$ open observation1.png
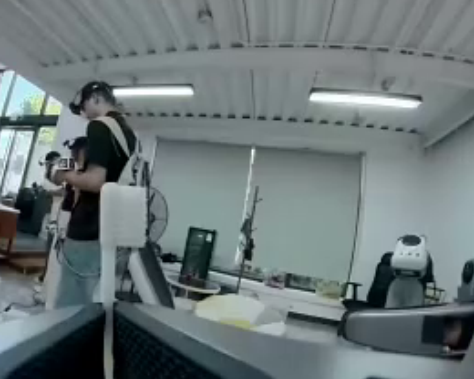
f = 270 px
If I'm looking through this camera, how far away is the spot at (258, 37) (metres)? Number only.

2.60

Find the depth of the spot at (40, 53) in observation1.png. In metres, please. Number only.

2.61

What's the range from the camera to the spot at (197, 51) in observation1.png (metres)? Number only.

2.77

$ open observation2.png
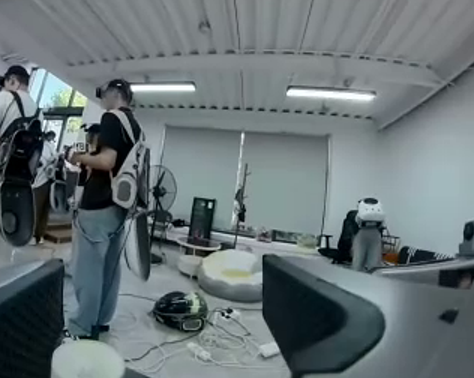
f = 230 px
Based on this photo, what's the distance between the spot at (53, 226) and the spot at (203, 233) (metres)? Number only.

2.56

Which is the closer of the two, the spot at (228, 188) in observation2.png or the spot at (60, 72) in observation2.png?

spot at (60, 72) in observation2.png

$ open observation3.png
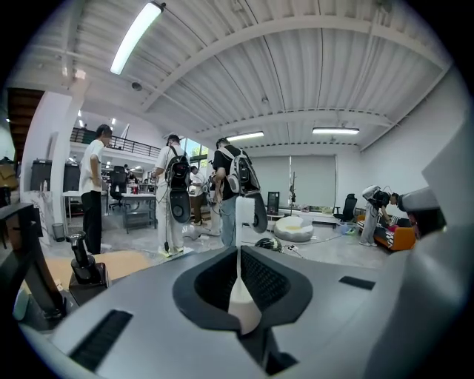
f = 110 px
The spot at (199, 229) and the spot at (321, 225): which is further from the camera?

spot at (321, 225)

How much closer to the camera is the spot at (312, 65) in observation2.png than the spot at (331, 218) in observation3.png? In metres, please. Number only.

0.53

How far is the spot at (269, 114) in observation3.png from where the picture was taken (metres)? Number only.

2.34

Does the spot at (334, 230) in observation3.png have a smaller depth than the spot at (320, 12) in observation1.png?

no

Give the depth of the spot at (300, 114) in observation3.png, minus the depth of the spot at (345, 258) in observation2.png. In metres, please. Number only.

-1.95

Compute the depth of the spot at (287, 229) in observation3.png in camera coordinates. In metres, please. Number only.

2.36

